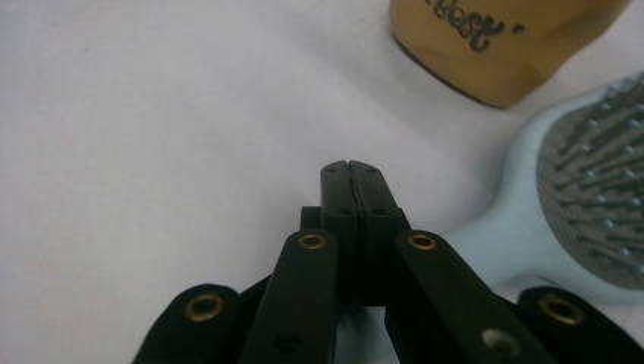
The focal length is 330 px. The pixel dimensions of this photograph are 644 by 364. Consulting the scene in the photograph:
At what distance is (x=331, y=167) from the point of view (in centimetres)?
10.8

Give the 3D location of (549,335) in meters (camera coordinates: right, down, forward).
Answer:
(0.036, 0.025, 0.052)

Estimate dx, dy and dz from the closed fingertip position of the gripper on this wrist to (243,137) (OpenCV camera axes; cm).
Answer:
(-4.0, -2.5, 2.1)

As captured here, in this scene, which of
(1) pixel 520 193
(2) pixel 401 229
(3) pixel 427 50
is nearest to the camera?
(2) pixel 401 229

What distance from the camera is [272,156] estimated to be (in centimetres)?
13.0

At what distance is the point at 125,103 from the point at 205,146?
4.1 centimetres

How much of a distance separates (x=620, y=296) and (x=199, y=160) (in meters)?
0.153

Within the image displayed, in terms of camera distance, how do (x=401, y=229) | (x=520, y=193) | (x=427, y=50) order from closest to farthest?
(x=401, y=229), (x=520, y=193), (x=427, y=50)

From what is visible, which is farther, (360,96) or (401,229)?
(360,96)

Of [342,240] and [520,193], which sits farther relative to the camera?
[520,193]

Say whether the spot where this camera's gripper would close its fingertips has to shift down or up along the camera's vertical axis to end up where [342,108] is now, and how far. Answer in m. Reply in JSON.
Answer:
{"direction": "up", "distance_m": 0.038}

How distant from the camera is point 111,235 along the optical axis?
11.2cm

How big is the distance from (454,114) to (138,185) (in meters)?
0.132

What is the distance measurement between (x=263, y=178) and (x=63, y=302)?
7.4 centimetres

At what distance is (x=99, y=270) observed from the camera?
0.107 m

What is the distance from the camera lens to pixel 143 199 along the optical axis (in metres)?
0.119

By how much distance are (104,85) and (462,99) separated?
0.158 m

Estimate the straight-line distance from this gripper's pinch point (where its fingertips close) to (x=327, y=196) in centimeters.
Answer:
2.7

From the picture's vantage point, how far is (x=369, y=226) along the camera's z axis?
0.250ft

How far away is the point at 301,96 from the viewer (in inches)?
5.69

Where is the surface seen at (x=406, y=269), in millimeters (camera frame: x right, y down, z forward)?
(17, 17, 65)

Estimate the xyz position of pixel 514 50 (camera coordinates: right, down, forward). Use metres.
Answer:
(0.071, -0.048, 0.120)

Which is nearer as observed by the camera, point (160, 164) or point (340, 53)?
point (160, 164)

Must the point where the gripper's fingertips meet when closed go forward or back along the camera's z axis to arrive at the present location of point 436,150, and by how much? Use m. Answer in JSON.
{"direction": "forward", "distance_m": 0.024}

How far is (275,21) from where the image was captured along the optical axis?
165mm

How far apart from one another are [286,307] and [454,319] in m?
0.026

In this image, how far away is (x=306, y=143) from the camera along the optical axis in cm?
13.4
